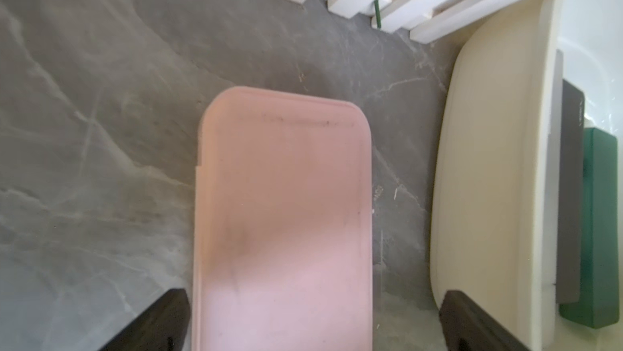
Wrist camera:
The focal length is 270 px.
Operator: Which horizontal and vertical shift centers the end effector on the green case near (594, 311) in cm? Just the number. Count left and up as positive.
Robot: (-28.4, -16.5)
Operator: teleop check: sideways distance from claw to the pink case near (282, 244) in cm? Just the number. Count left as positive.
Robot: 1.3
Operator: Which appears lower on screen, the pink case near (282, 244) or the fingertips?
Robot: the fingertips
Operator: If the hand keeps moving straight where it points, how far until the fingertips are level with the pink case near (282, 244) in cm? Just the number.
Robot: 2.9
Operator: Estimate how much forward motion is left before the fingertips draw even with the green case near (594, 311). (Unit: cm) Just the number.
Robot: 10.9
